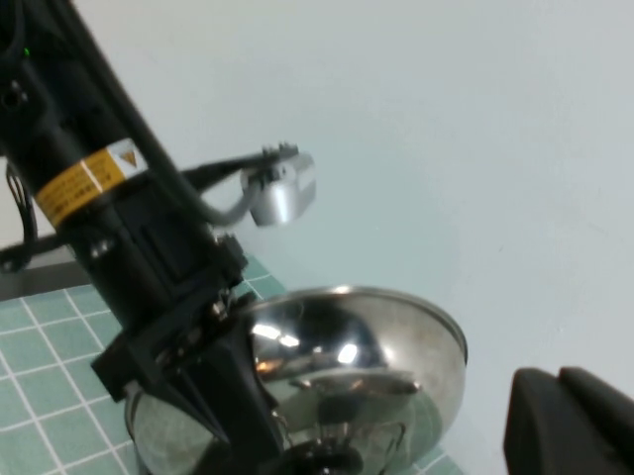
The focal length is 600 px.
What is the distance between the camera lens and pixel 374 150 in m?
0.561

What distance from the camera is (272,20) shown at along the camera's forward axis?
60.5 cm

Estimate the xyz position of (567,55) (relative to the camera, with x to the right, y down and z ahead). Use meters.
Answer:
(0.180, -0.139, 0.433)

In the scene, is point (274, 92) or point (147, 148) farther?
point (274, 92)

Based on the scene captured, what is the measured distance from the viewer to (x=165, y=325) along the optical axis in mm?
260

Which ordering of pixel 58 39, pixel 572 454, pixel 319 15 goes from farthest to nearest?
pixel 319 15 > pixel 58 39 > pixel 572 454

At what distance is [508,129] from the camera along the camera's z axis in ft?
1.555

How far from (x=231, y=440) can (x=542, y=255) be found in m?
0.305

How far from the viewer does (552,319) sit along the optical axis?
48.6 centimetres

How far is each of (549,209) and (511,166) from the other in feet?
0.146

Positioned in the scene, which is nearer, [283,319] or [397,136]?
[283,319]

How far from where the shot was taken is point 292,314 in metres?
0.304

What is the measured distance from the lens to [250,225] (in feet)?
2.288

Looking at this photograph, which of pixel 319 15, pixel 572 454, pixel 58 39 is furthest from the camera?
pixel 319 15

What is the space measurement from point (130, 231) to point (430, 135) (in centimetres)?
33.3

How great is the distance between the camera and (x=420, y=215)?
0.545 m

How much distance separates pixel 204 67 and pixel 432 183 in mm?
314

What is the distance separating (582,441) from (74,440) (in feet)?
1.368

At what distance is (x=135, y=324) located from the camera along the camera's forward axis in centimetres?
26.0

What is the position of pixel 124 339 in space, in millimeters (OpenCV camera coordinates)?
(-82, 39, 261)

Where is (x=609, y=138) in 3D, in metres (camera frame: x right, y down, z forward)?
(0.207, -0.079, 0.427)

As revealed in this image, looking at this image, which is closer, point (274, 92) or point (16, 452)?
point (16, 452)

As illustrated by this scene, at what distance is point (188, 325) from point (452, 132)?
32.2 centimetres
